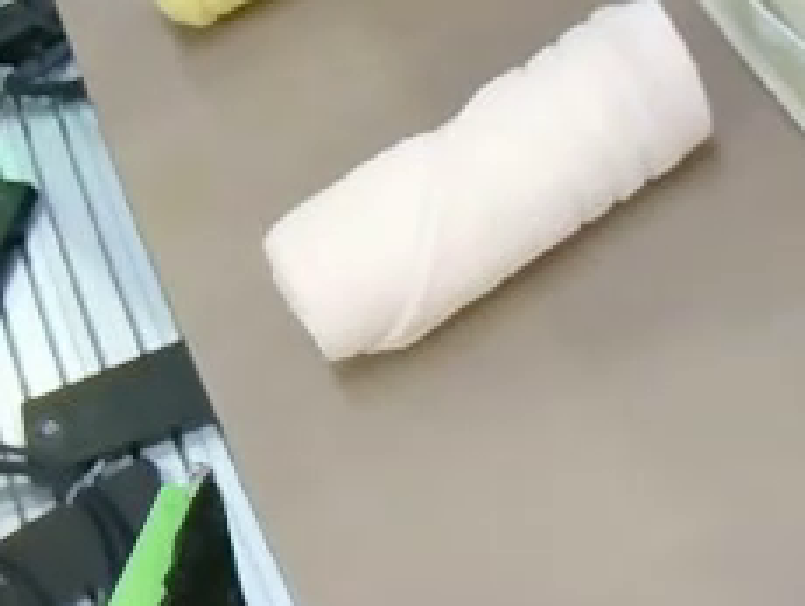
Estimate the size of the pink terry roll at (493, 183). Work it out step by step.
Actual size ≈ 21.4 cm
Opposite edges: (295, 313), (688, 57)
Size in the image = √((688 - 295)² + (313 - 57)²) = 469 px
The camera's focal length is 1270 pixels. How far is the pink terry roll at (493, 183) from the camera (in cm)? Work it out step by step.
Depth = focal length × actual size / size in the image = 1270 × 21.4 / 469 = 57.9 cm
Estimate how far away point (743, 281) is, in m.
0.593
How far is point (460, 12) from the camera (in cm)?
71.8
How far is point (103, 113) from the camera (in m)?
0.733
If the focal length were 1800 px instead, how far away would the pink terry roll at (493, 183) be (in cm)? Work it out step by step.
Depth = focal length × actual size / size in the image = 1800 × 21.4 / 469 = 82.1 cm
